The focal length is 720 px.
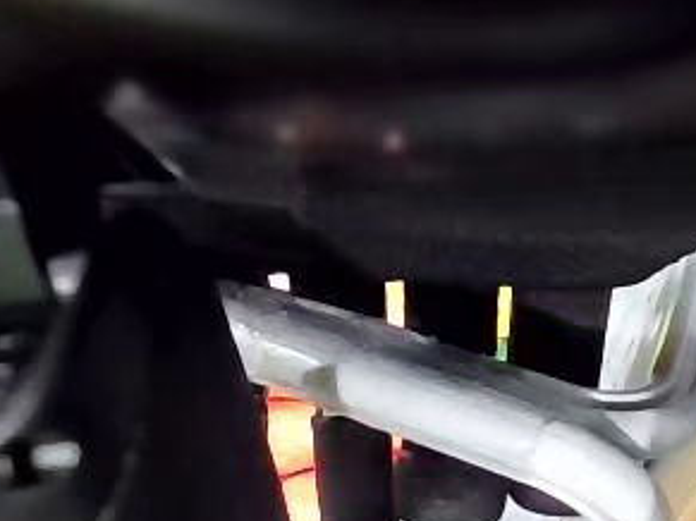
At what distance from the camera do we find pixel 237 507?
66 millimetres

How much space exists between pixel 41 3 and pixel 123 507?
0.034 meters

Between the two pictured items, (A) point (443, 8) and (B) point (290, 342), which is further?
(B) point (290, 342)

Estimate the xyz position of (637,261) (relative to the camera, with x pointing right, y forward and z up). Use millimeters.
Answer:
(28, 69, 0)

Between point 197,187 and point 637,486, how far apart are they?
0.057m

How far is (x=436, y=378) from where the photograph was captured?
0.083m

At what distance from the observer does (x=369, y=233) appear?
68mm

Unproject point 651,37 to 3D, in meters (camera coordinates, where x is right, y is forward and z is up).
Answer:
(0.021, 0.051, 0.015)

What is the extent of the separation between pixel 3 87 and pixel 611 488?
6.8 centimetres

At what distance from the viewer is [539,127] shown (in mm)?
55

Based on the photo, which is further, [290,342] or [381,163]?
[290,342]

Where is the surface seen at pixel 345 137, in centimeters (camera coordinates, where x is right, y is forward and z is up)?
(0.0, 5.8, 0.9)

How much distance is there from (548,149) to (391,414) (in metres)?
0.039

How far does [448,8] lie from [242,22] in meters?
0.014

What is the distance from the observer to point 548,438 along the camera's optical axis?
78 millimetres

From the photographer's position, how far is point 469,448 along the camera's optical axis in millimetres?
81

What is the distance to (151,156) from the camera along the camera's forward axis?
0.062m

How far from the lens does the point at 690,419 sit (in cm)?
9.2

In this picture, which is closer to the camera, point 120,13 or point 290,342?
point 120,13

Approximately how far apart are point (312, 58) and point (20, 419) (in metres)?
0.032

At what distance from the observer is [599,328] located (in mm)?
91
